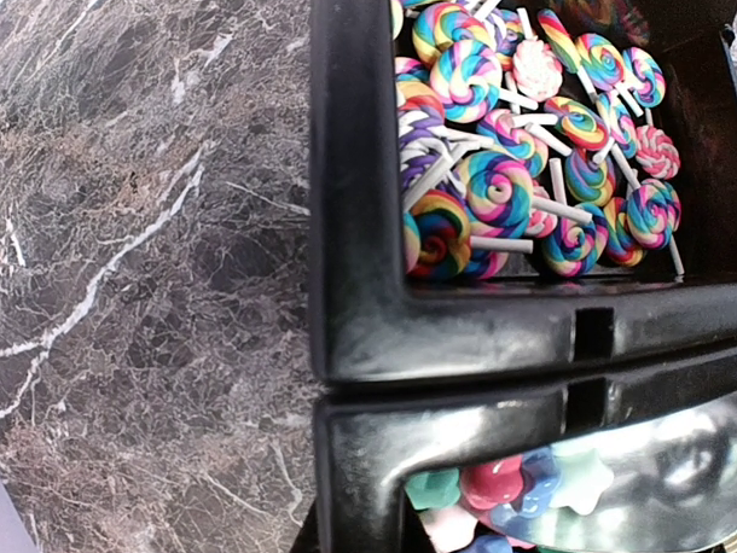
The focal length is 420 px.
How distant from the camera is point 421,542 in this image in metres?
0.065

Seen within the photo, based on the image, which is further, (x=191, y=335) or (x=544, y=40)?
(x=191, y=335)

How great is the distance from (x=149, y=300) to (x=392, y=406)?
172mm

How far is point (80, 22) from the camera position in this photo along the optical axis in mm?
191

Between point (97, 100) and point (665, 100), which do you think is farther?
point (97, 100)

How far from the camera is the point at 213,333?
0.176 meters

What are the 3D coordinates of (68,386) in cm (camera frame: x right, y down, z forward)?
(-17.3, 6.4, 19.0)

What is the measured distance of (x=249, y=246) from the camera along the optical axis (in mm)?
173

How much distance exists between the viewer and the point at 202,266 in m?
0.176

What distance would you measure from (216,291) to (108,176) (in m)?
0.092

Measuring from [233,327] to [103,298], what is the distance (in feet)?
0.263

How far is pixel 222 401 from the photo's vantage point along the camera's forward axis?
17.5 cm

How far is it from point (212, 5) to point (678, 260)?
25.0 cm

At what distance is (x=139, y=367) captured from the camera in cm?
18.2

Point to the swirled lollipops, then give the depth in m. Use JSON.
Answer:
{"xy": [495, 184], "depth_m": 0.112}

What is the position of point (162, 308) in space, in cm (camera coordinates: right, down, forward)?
(-9.7, 1.5, 17.9)

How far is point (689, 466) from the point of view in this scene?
96 millimetres

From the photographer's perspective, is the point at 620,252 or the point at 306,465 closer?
the point at 620,252
